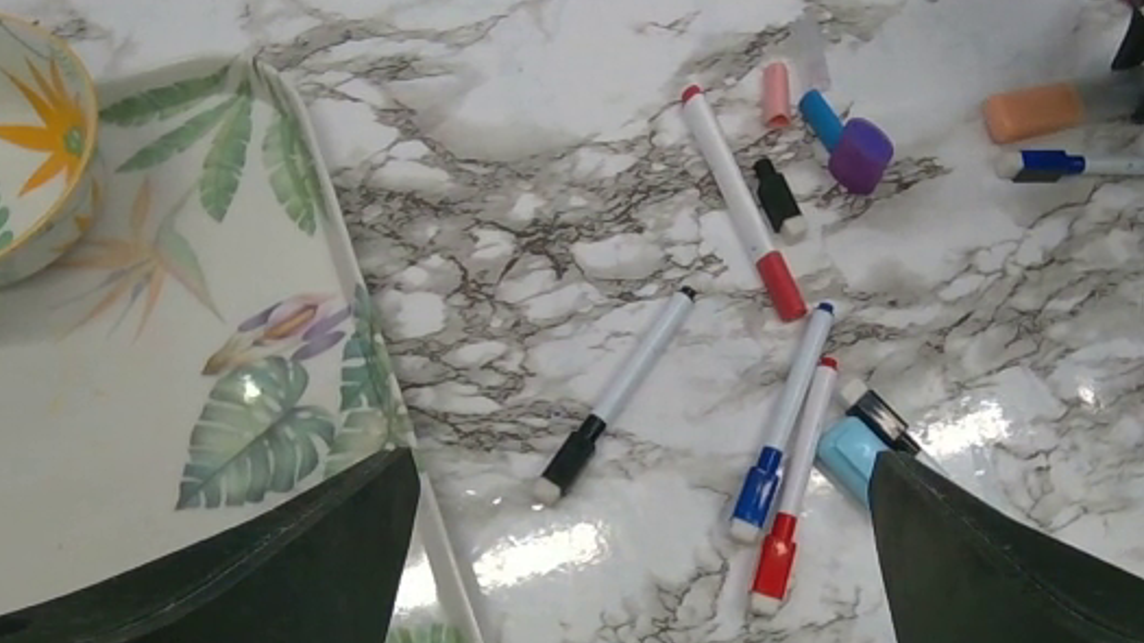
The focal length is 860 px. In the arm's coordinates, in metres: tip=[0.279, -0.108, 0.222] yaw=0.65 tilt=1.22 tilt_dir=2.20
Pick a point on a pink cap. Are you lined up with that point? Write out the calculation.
Pink cap: at (776, 75)
Where the gripper would land, going straight down: (627, 585)
Offset right in the image ≈ 0.068 m
Offset up in the image ≈ 0.238 m
Image right, in the arm's axes = (cos(yaw), sin(yaw)) = (cos(0.65), sin(0.65)) = (0.796, 0.605)
Image up, in the arm's axes = (-sin(yaw), cos(yaw)) = (-0.605, 0.796)
Move = offset right × image right + offset up × image up = 0.068 × (0.796, 0.605) + 0.238 × (-0.605, 0.796) = (-0.090, 0.231) m
Target = tip + move = (0.279, -0.108) + (-0.090, 0.231) = (0.189, 0.123) m
Distance to move = √((-0.090)² + 0.231²) = 0.248 m
Lined up (within 0.02 m)? 0.248 ≥ 0.02, so no
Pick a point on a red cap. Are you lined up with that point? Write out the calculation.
Red cap: at (772, 267)
Where the gripper would land, going straight down: (627, 585)
Offset right in the image ≈ 0.061 m
Offset up in the image ≈ 0.137 m
Image right, in the arm's axes = (cos(yaw), sin(yaw)) = (cos(0.65), sin(0.65)) = (0.796, 0.605)
Image up, in the arm's axes = (-sin(yaw), cos(yaw)) = (-0.605, 0.796)
Move = offset right × image right + offset up × image up = 0.061 × (0.796, 0.605) + 0.137 × (-0.605, 0.796) = (-0.034, 0.146) m
Target = tip + move = (0.279, -0.108) + (-0.034, 0.146) = (0.245, 0.038) m
Distance to move = √((-0.034)² + 0.146²) = 0.150 m
Lined up (within 0.02 m)? 0.150 ≥ 0.02, so no
